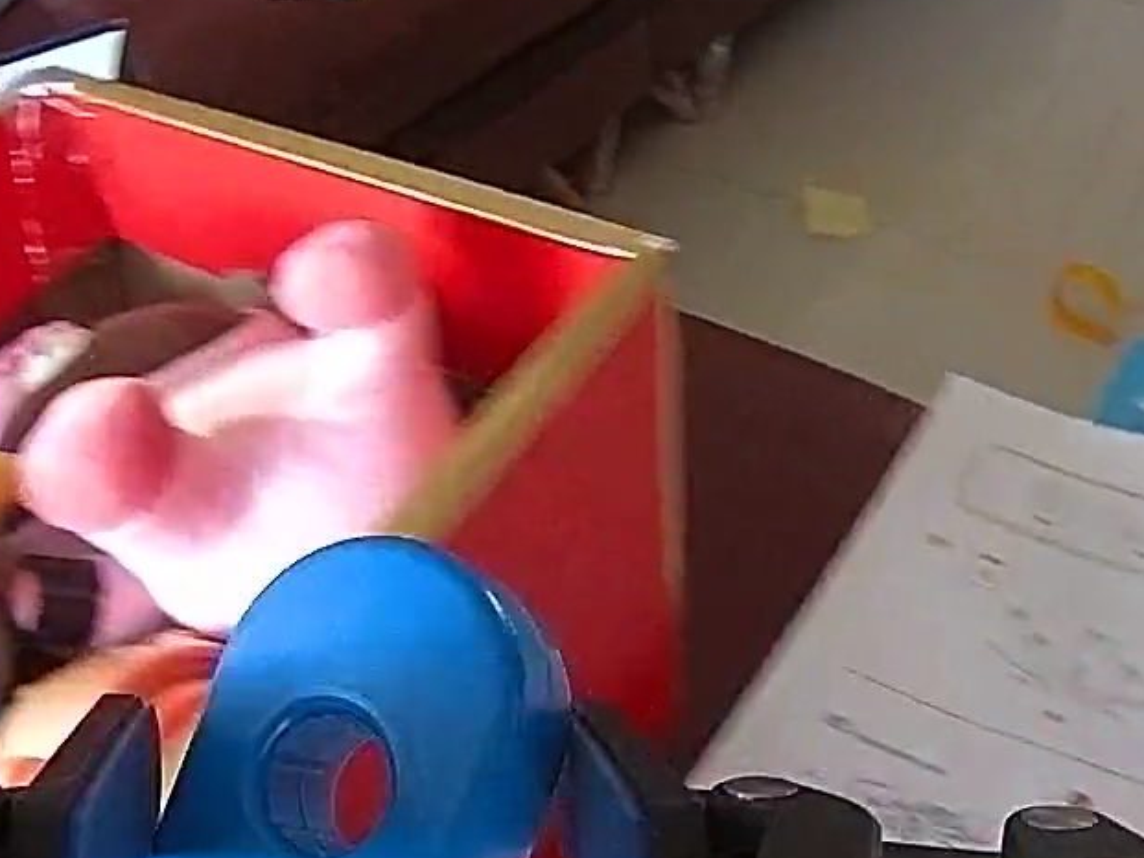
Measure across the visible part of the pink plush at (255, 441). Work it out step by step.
True size ≈ 10.1 cm
Endpoints: (99, 544), (433, 324)
Size in the image = √((433 - 99)² + (544 - 324)²) = 400 px
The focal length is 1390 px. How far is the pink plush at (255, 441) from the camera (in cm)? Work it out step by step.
Distance from the camera = focal length × true size / size in the image = 1390 × 10.1 / 400 = 35.1 cm
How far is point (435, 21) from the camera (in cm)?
129.3
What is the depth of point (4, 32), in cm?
135.8
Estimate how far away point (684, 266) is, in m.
1.538
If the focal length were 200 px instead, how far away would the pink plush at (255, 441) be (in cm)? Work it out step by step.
Distance from the camera = focal length × true size / size in the image = 200 × 10.1 / 400 = 5.0 cm
